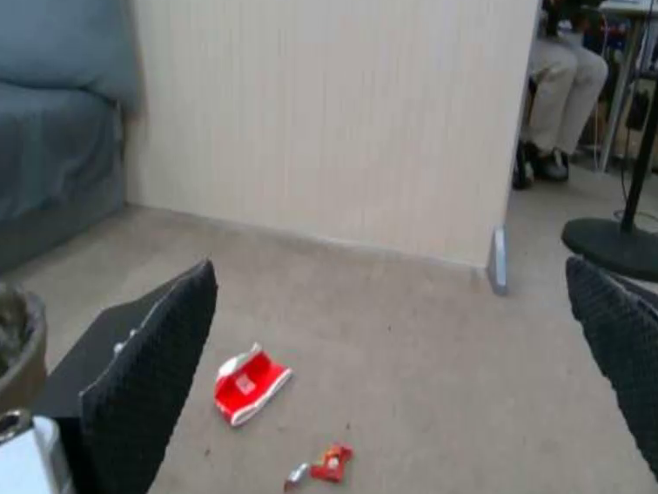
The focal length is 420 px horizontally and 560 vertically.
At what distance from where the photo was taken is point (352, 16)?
1190 mm

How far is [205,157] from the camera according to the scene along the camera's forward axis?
139.7 centimetres

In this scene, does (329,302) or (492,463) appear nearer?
(492,463)

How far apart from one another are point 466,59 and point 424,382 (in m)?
0.694

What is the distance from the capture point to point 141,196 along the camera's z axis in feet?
4.863

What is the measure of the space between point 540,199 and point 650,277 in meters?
0.691

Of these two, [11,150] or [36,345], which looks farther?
[11,150]

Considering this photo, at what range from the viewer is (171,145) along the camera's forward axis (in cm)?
141.2

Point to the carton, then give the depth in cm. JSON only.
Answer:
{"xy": [249, 385], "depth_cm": 78.5}

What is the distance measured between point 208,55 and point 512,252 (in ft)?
3.614

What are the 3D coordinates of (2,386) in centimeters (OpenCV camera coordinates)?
(-27.8, 9.0, 37.4)

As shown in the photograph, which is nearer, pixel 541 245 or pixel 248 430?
pixel 248 430

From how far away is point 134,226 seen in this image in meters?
1.369

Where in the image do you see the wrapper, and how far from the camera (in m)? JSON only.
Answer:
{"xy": [325, 464], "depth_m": 0.663}

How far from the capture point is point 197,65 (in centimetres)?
132.8

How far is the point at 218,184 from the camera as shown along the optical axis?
1.409 metres

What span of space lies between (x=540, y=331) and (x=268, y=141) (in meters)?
0.889

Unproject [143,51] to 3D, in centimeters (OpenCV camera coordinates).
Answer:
(-56.9, -45.0, 135.6)

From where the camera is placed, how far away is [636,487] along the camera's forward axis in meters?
0.663
